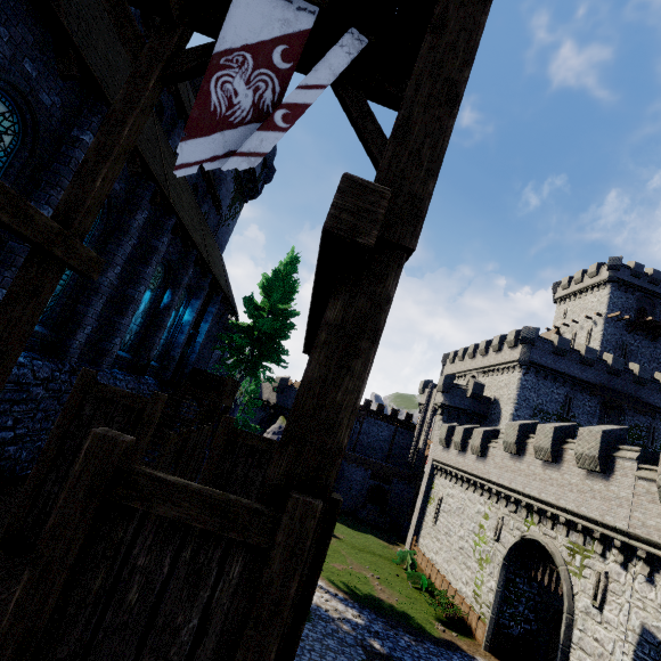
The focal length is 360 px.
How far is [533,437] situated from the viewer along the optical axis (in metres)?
20.5

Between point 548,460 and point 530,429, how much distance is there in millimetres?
3230

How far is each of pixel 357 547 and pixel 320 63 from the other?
3120 cm

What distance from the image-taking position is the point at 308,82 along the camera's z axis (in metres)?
5.06

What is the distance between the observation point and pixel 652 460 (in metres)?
14.1

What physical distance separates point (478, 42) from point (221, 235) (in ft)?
94.3

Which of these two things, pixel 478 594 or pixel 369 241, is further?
pixel 478 594

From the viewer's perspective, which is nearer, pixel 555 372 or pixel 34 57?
pixel 34 57

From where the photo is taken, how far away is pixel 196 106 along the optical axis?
5155mm

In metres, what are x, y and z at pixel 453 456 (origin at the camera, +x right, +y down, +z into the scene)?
(10.02, 10.32, 29.20)

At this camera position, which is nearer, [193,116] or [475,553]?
[193,116]

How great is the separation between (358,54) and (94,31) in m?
7.18

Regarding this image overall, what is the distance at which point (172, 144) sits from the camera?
17.8 m

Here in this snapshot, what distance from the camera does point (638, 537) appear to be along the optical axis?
1293cm

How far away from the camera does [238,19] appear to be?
505 centimetres

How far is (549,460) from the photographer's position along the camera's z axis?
59.7 ft

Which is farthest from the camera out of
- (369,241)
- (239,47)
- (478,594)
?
(478,594)

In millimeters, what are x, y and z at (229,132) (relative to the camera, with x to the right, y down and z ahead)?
(-1391, -2729, 5177)

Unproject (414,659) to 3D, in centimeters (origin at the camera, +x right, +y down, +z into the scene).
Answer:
(378, 1483, 1589)

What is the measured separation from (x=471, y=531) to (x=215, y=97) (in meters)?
27.6

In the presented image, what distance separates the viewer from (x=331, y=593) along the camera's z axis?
1958cm

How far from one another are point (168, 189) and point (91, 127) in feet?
14.0

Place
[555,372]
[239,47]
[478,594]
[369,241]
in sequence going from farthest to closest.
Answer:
1. [555,372]
2. [478,594]
3. [239,47]
4. [369,241]
